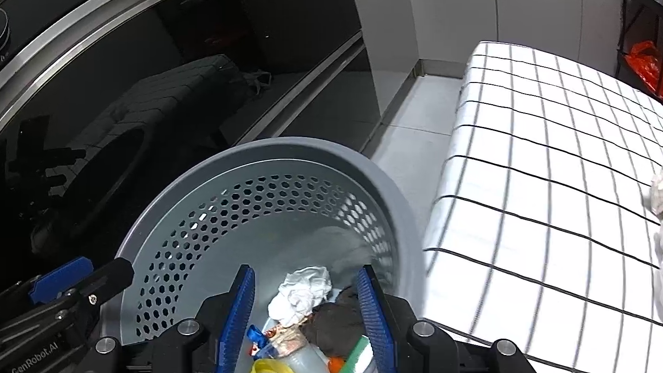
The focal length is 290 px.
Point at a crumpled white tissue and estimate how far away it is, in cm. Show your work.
Pixel: (301, 290)
Endpoints: (284, 279), (313, 309)
Apparent size = √((313 - 284)² + (309 - 279)²) = 42 px
True size ≈ 6.0 cm
Depth = focal length · true size / apparent size = 290 · 6.0 / 42 = 41.4 cm
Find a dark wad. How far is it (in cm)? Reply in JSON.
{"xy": [336, 323], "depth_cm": 34.7}
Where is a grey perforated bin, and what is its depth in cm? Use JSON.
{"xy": [281, 145], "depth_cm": 25.3}
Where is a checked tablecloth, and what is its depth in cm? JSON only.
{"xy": [535, 170], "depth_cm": 17.6}
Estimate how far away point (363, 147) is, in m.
0.79
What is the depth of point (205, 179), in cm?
27.8
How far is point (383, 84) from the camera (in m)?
0.80
